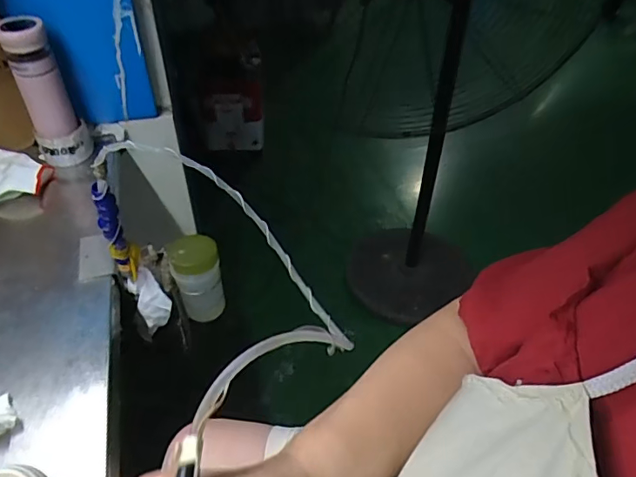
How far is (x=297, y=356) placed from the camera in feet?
4.530

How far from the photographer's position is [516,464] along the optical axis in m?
0.212

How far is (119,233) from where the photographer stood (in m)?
0.671

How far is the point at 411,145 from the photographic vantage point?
2.168 metres

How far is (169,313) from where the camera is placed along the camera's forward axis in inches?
29.35

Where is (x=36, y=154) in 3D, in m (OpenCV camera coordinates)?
(-0.513, -0.153, 0.911)

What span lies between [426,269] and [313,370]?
1.631 feet

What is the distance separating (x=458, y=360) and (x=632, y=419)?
154mm

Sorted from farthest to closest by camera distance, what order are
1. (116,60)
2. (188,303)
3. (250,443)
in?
(116,60) → (188,303) → (250,443)

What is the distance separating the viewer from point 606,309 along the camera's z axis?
214 mm

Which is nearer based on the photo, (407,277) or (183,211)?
(183,211)

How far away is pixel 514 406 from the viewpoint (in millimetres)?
224

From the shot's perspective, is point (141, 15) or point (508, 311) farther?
point (141, 15)

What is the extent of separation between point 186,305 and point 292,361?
0.628 metres

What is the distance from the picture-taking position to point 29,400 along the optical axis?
0.555 metres

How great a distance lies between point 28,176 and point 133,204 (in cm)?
29.6

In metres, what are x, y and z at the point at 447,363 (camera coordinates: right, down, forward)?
(0.088, 0.085, 0.339)

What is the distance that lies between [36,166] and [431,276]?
113.6 centimetres

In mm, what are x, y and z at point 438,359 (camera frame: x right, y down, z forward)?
(82, 83, 343)

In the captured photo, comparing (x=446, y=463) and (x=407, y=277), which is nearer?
(x=446, y=463)

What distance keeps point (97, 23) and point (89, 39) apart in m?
0.041

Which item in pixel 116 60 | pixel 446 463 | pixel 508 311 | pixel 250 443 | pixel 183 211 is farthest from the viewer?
pixel 183 211

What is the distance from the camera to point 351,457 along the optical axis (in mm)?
281
